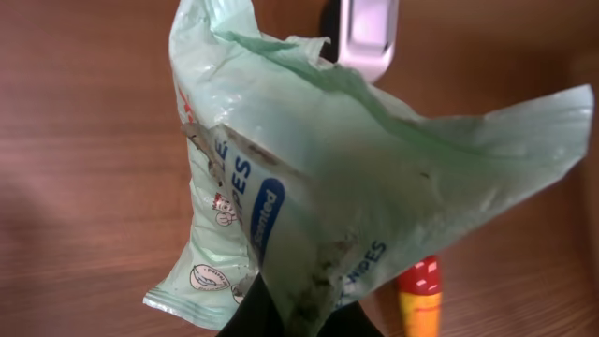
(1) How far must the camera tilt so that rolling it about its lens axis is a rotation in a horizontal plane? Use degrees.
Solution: 25
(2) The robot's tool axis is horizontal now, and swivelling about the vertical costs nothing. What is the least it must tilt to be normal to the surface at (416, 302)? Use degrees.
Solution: 36
